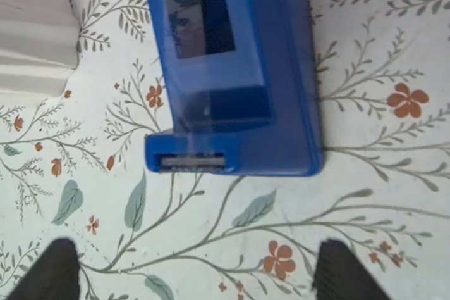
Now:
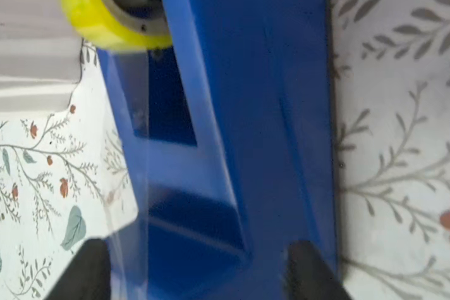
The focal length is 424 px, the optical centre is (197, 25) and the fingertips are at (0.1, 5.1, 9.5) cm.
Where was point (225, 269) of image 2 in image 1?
[260, 126]
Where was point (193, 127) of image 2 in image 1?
[233, 37]
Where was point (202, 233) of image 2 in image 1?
[234, 118]
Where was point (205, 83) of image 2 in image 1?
[244, 3]
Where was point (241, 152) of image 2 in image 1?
[267, 49]
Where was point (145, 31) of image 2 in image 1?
out of view
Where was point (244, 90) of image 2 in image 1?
[267, 11]
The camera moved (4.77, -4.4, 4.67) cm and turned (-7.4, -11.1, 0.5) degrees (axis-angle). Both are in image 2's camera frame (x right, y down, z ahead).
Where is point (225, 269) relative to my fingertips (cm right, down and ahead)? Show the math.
In image 1: (260, 126)
Lens distortion: small
With the camera's turn undone = (260, 126) rotated by (7.4, 11.1, -0.5) degrees = (346, 72)
Parallax in y = 72 − 269 = -197 px
Pixels from centre = 72 − 25 = 47 px
Depth = (focal length × move down − pixels from centre × move ahead) ÷ parallax = (424 × (-4.4) − 47 × 4.67) ÷ (-197) = (-1865.6 − 219.49) ÷ (-197) = -2085.09 ÷ (-197) = 10.6 cm
Right of the camera ≈ 0.7 cm
Down from the camera ≈ 5.7 cm
From the fingertips = (right, down, depth) − fingertips = (0.7, 5.7, 10.6) − (0.1, 5.1, 9.5) = (0.6, 0.6, 1.1) cm
Between the fingers? maybe
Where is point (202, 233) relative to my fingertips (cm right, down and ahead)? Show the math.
In image 1: (234, 118)
Lens distortion: small
With the camera's turn undone = (234, 118) rotated by (7.4, 11.1, -0.5) degrees = (318, 63)
Parallax in y = 63 − 233 = -170 px
Pixels from centre = 63 − 25 = 38 px
Depth = (focal length × move down − pixels from centre × move ahead) ÷ parallax = (424 × (-4.4) − 38 × 4.67) ÷ (-170) = (-1865.6 − 177.46) ÷ (-170) = -2043.06 ÷ (-170) = 12.0 cm
Right of the camera ≈ 0.2 cm
Down from the camera ≈ 5.5 cm
From the fingertips = (right, down, depth) − fingertips = (0.2, 5.5, 12.0) − (0.1, 5.1, 9.5) = (0.1, 0.4, 2.5) cm
Between the fingers? no
